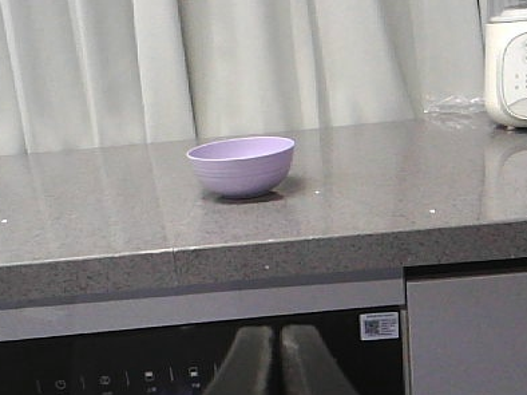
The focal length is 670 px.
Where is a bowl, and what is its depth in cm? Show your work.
Position in the image: (245, 166)
Opposite edges: (193, 167), (289, 167)
Apparent size = 289 - 193 = 96 px
Real size ~ 11.3 cm
Distance from the camera = focal length * real size / apparent size = 670 * 11.3 / 96 = 78.9 cm
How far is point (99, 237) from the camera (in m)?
0.709
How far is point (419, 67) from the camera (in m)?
1.251
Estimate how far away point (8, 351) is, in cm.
69.6
